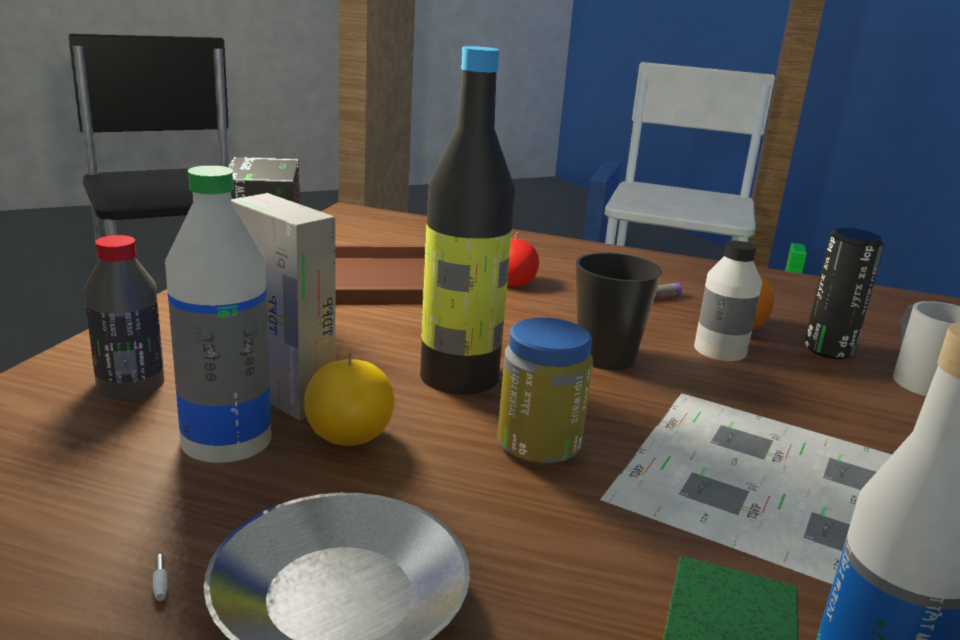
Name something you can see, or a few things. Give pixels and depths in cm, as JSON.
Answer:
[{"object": "plug", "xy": [160, 580], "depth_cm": 49.9}, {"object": "jar", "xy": [545, 390], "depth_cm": 62.8}]

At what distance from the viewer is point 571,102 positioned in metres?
4.65

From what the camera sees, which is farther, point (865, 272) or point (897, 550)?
point (865, 272)

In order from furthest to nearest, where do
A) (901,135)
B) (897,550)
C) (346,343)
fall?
(901,135) → (346,343) → (897,550)

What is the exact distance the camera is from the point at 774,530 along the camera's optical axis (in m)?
0.60

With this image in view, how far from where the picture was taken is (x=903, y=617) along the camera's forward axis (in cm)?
37.9

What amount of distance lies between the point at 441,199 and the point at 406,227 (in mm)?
541

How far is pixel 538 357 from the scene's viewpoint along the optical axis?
0.62 m

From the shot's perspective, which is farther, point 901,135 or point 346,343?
point 901,135

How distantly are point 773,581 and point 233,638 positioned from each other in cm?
31.1

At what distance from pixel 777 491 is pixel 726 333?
24.3 cm

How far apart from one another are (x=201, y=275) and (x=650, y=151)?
3792 millimetres

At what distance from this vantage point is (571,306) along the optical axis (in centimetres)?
98.3

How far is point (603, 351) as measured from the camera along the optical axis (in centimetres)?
81.9

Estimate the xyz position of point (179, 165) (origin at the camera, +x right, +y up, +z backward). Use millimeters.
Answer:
(-1395, 717, -3835)

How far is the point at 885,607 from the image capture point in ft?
1.25

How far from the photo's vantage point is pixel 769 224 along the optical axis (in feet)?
9.42

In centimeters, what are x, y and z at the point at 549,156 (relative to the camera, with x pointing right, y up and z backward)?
(40.5, 95.3, -481.5)
